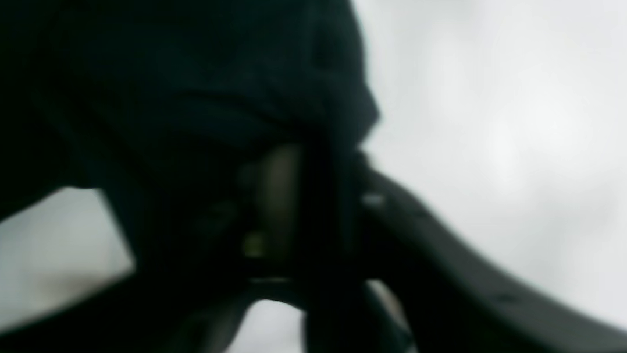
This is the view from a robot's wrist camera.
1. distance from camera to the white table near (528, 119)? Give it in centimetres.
13.6 cm
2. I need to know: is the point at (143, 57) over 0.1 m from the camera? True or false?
true
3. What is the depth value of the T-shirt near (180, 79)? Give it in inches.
5.7 in
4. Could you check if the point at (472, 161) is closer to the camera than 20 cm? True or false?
true
